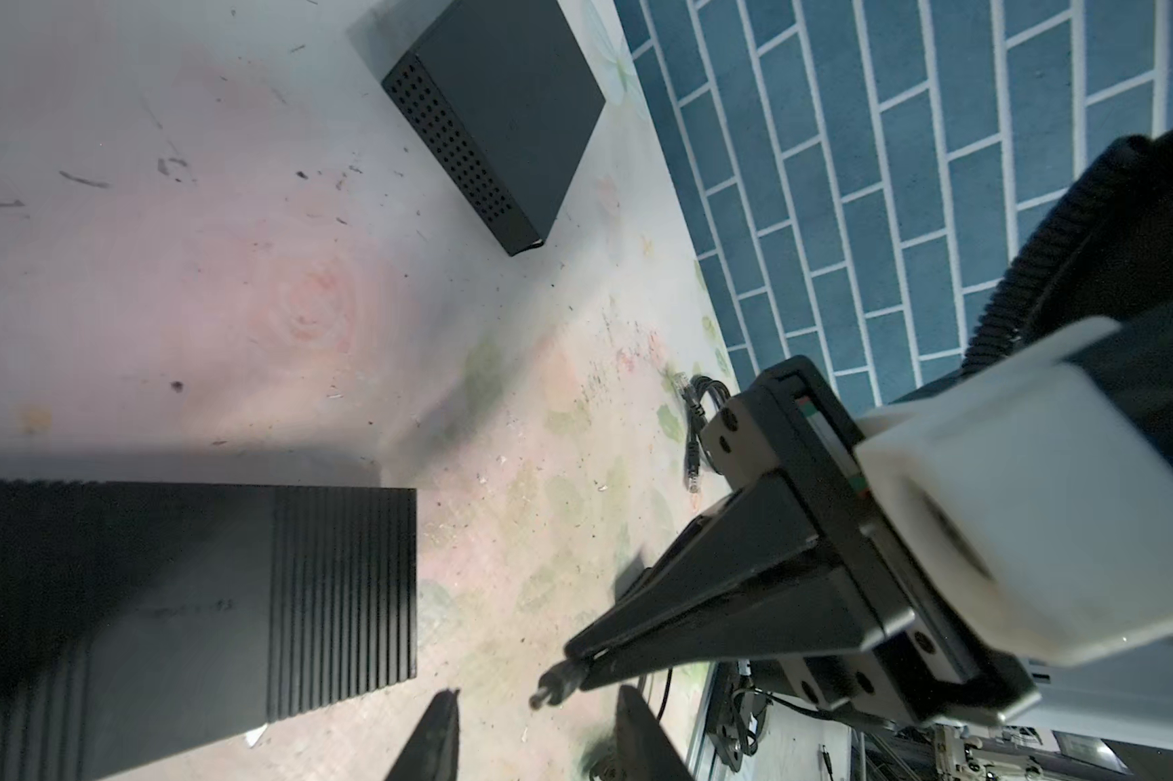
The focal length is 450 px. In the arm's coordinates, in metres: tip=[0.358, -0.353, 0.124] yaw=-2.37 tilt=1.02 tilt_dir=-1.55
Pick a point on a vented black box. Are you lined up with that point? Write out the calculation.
Vented black box: pixel (489, 86)
Where the gripper would land, going straight down: (336, 651)
Gap right in the picture ≈ 0.059 m
Gap up in the picture ≈ 0.251 m
Picture right, in the arm's axes = (cos(yaw), sin(yaw)) = (cos(-2.37), sin(-2.37)) = (-0.717, -0.697)
Picture up, in the arm's axes = (-sin(yaw), cos(yaw)) = (0.697, -0.717)
Move = gap right · picture right + gap up · picture up = 0.059 · (-0.717, -0.697) + 0.251 · (0.697, -0.717) = (0.133, -0.221) m
Goal = tip + move = (0.358, -0.353) + (0.133, -0.221) = (0.491, -0.574) m
Distance to move = √(0.133² + (-0.221)²) = 0.258 m
Lined up (within 0.02 m)? 0.258 ≥ 0.02, so no
